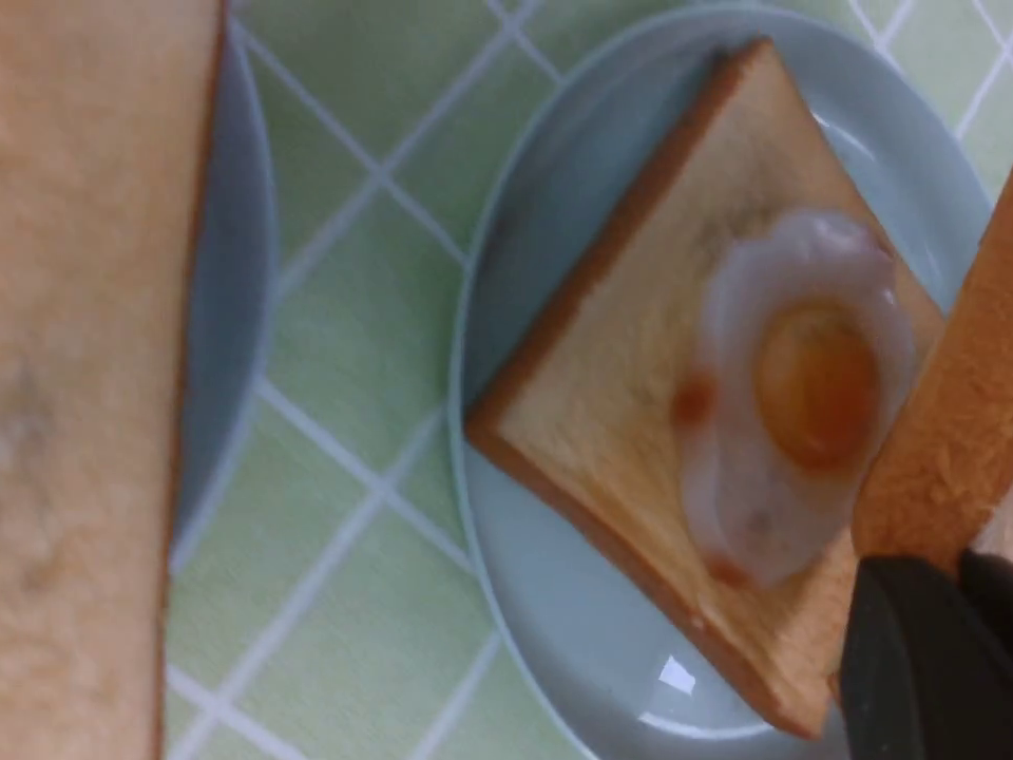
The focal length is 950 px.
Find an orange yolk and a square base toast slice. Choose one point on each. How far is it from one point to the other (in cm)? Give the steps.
Orange yolk: at (808, 392), depth ≈ 21.9 cm
Square base toast slice: at (608, 422), depth ≈ 19.0 cm
Gap across the image ≈ 4.8 cm
Depth gap = 21.9 - 19.0 = 2.9 cm
Distance = sqrt(gap across the image^2 + depth gap^2) = sqrt(4.8^2 + 2.9^2) = 5.6 cm
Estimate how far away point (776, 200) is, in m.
0.218
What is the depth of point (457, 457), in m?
0.180
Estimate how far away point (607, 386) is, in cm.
19.0
